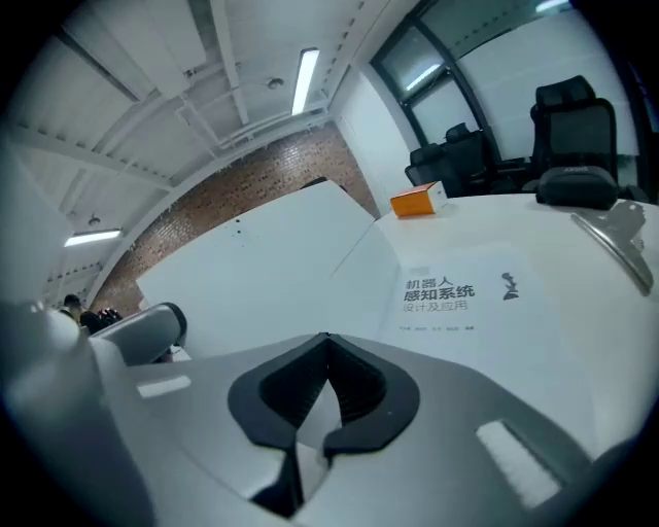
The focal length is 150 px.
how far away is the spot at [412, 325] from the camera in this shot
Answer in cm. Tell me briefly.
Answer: The depth at the spot at [412, 325] is 14 centimeters.
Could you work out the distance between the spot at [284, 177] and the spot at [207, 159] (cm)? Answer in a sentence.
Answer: The spot at [284, 177] and the spot at [207, 159] sit about 151 centimeters from each other.
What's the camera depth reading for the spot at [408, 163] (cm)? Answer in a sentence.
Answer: In camera coordinates, the spot at [408, 163] has a depth of 184 centimeters.
